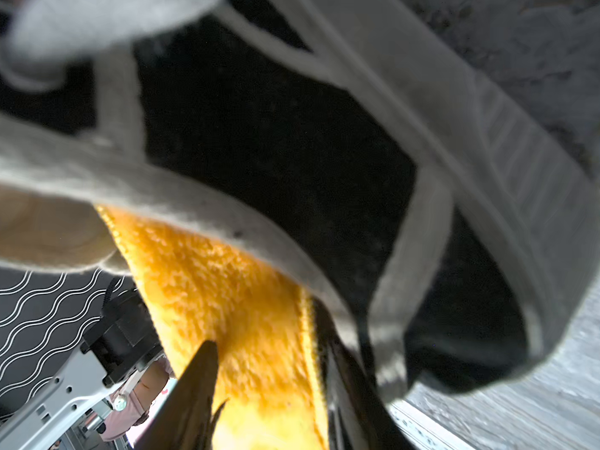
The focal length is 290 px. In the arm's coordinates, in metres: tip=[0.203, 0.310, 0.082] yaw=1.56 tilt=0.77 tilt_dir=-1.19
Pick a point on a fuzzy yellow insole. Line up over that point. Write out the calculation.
Fuzzy yellow insole: at (214, 294)
Going straight down, the gripper lands at: (275, 357)
Offset right in the picture: about -0.019 m
Offset up in the picture: about 0.023 m
Picture right, in the arm's axes = (cos(yaw), sin(yaw)) = (cos(1.56), sin(1.56)) = (0.011, 1.000)
Picture up, in the arm's axes = (-sin(yaw), cos(yaw)) = (-1.000, 0.011)
Move = offset right * picture right + offset up * picture up = -0.019 * (0.011, 1.000) + 0.023 * (-1.000, 0.011) = (-0.023, -0.019) m
Target = tip + move = (0.203, 0.310) + (-0.023, -0.019) = (0.180, 0.291) m
Distance to move = sqrt((-0.023)^2 + (-0.019)^2) = 0.030 m
Lined up to begin with (within 0.02 m)? 0.030 >= 0.02, so no
